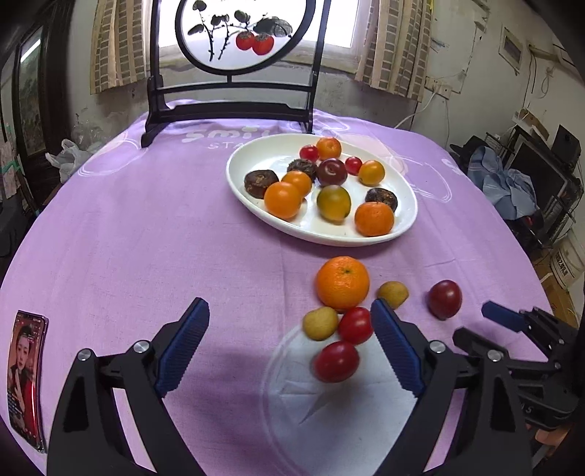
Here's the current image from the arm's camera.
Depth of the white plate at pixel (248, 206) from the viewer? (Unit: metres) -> 0.21 metres
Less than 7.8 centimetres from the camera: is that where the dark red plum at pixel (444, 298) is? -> no
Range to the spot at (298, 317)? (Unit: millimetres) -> 178 millimetres
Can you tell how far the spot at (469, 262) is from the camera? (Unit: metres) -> 0.24 metres
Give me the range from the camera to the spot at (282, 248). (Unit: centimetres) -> 23 centimetres
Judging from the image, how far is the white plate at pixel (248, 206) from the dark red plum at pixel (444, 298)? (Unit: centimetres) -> 21 centimetres
